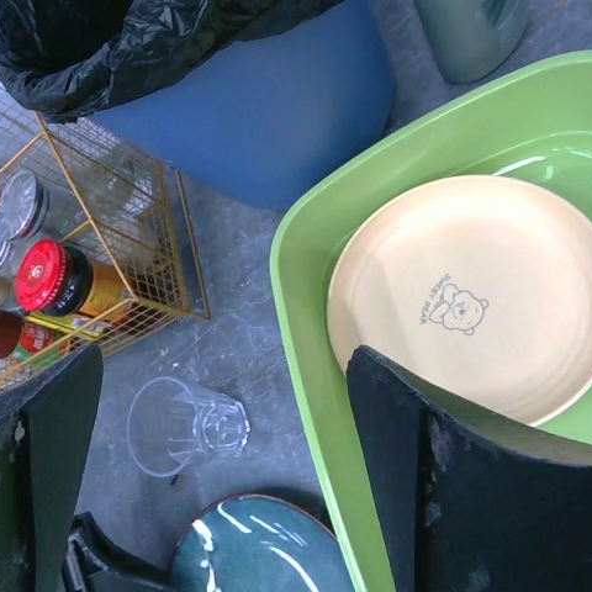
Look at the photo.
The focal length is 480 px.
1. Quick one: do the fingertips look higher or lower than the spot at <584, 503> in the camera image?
higher
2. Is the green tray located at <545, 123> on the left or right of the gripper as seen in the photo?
right
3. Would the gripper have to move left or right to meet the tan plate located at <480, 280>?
right
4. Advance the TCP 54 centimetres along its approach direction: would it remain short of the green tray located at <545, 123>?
no
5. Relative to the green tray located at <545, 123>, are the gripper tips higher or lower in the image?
lower
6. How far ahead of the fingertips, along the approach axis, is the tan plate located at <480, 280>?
0.159 metres
